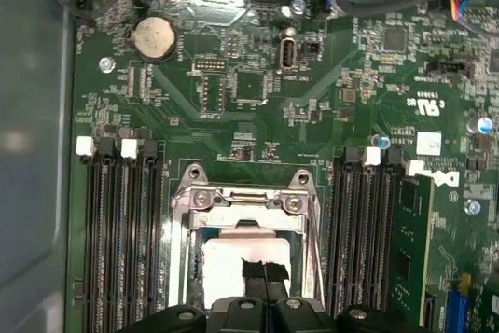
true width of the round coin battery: 0.023 m
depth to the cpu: 0.181 m
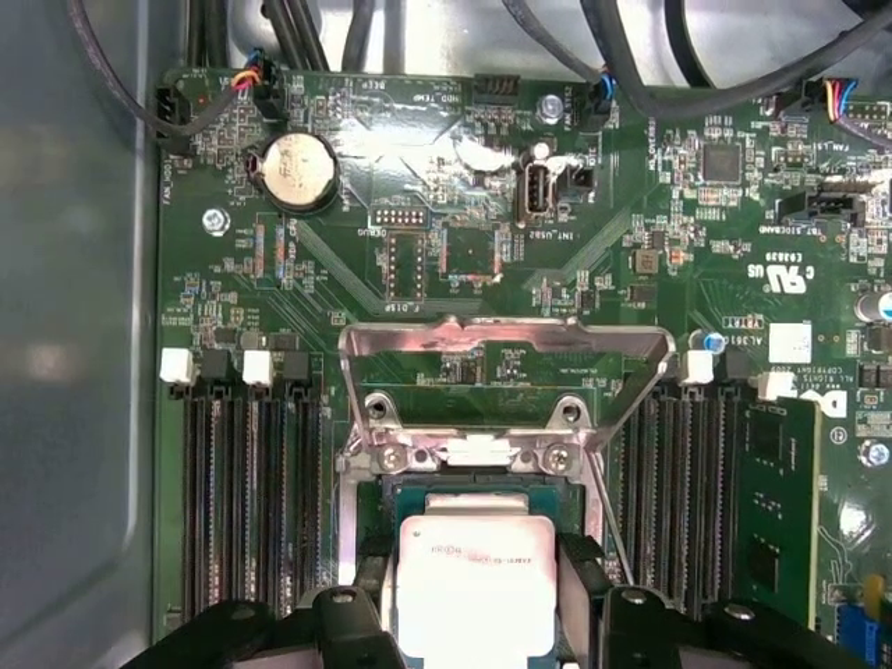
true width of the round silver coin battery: 0.023 m
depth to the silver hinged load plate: 0.162 m
